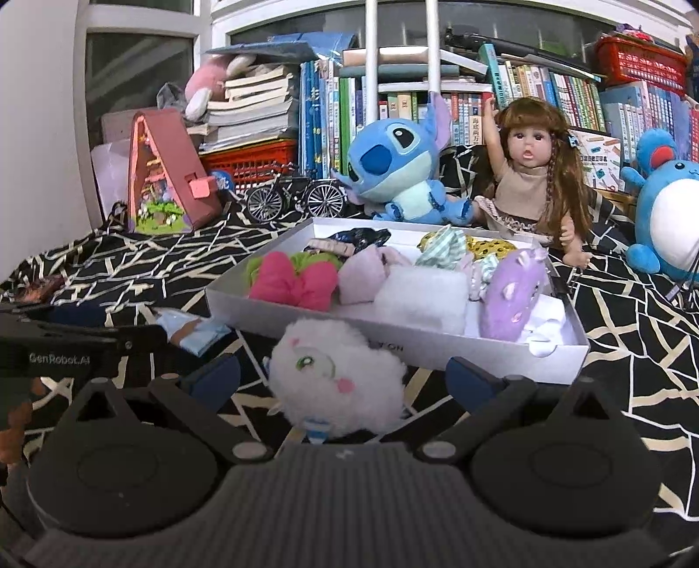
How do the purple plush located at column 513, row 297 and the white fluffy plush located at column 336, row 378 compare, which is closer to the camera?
the white fluffy plush
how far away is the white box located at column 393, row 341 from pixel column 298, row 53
20.9 inches
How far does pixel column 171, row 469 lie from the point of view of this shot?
1.8 inches
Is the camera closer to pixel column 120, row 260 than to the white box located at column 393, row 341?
no
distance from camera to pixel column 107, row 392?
2.6 inches
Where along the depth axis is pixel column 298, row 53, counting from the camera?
18.8 inches
